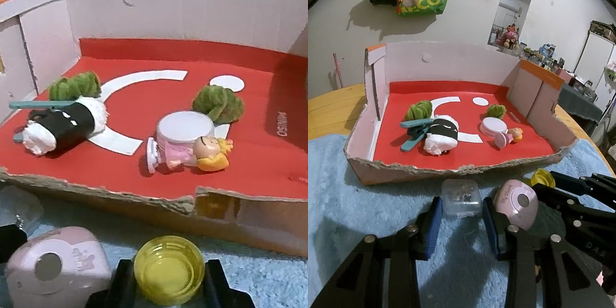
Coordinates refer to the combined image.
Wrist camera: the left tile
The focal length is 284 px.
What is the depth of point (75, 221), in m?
0.156
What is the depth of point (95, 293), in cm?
9.4
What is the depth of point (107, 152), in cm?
18.7
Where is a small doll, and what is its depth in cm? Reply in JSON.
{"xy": [198, 147], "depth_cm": 16.0}
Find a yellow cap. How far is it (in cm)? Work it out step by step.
Position in the image: (170, 282)
Endpoints: (165, 236), (173, 306)
Apparent size = sqrt((173 - 165)^2 + (306 - 236)^2) = 70 px
Real size ≈ 3.1 cm
Depth = focal length * real size / apparent size = 284 * 3.1 / 70 = 12.6 cm
